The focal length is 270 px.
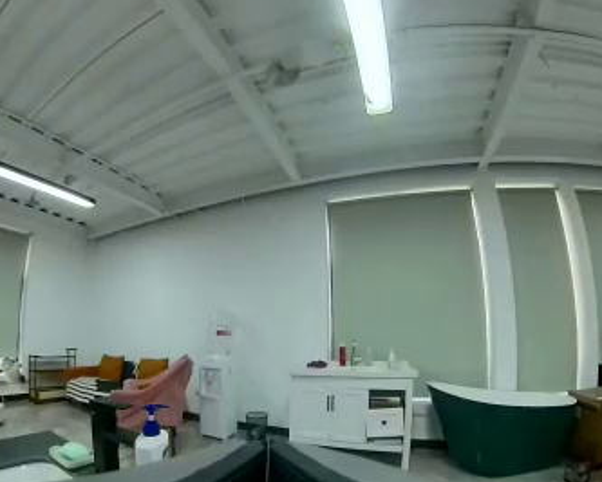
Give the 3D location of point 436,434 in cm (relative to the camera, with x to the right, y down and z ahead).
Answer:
(125.7, 161.2, 190.6)

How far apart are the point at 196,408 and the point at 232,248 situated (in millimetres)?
1971

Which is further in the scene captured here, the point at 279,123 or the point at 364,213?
the point at 364,213

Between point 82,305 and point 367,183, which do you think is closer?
point 367,183

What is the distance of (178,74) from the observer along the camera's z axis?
1.80m

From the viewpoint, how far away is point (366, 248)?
281.0 centimetres

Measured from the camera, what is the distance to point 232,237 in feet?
10.63

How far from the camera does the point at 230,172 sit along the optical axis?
3059mm

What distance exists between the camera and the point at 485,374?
82.62 inches

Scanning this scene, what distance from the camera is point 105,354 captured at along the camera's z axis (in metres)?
3.17

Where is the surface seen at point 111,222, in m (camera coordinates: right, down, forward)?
(-2.925, -0.413, 3.771)

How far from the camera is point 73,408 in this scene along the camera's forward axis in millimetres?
2256

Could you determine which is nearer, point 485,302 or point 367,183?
point 485,302

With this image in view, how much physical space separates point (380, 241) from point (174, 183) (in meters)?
2.42

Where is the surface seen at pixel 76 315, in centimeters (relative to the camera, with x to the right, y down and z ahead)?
(-356.5, 100.6, 341.4)

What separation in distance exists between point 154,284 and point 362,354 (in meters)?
2.78

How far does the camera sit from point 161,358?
9.671ft

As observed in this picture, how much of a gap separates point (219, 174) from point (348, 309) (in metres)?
2.04

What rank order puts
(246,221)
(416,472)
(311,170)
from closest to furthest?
1. (416,472)
2. (311,170)
3. (246,221)

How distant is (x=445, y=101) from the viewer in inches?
84.22

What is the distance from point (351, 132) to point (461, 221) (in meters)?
1.37

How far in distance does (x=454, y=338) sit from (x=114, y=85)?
138.27 inches

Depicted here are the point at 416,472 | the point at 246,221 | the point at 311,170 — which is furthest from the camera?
the point at 246,221
